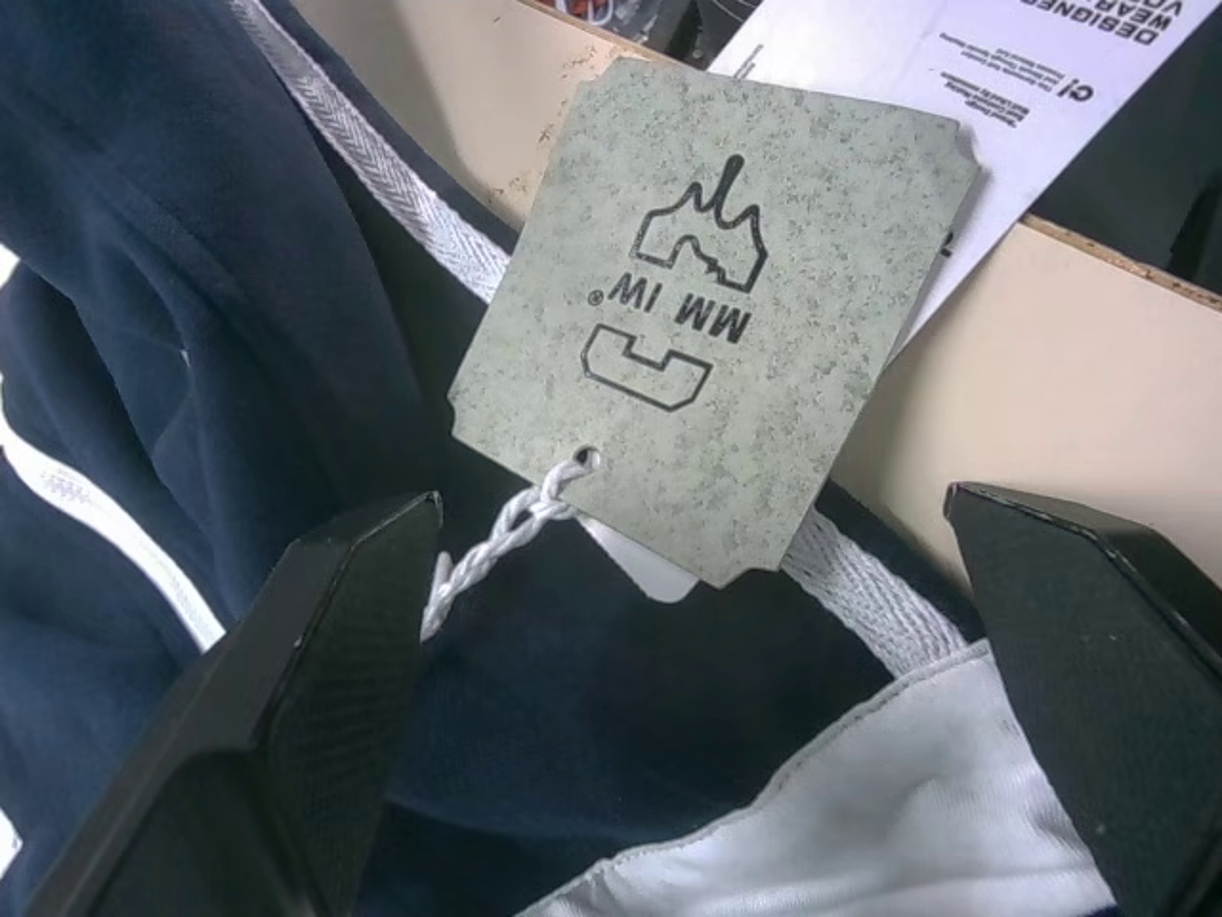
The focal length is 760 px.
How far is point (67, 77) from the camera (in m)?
0.124
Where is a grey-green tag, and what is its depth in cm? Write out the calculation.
Pixel: (732, 239)
Endpoints: (592, 515), (797, 92)
Span in pixels = √((797 − 592)² + (515 − 92)²) = 470 px
Physical span ≈ 7.0 cm
Distance = focal length × physical span ÷ span in pixels = 760 × 7.0 ÷ 470 = 11.3 cm
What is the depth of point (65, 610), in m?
0.170
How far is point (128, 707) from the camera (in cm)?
14.9
